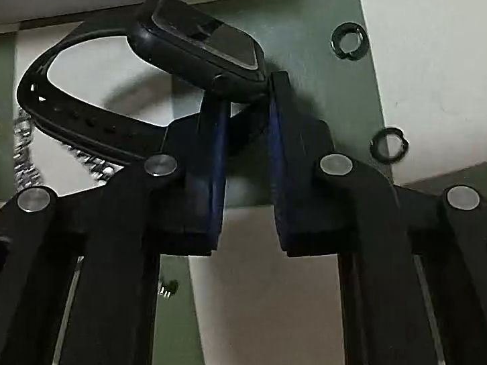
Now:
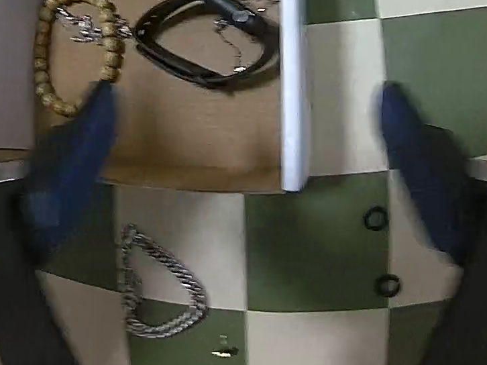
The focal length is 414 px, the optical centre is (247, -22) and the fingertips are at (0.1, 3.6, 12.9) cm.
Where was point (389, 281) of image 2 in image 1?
[388, 138]
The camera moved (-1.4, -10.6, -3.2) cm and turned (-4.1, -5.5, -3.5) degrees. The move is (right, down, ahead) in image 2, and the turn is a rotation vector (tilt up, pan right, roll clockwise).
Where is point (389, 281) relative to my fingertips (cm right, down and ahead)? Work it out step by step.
In image 1: (388, 138)
Lens distortion: too large to triangulate
Estimated depth ≈ 16.3 cm
Right of the camera ≈ 7.4 cm
Down from the camera ≈ 15.8 cm
Offset = (right, down, depth) - fingertips = (7.4, 15.8, 16.3) - (0.1, 3.6, 12.9) = (7.3, 12.2, 3.4) cm
Between the fingers? no
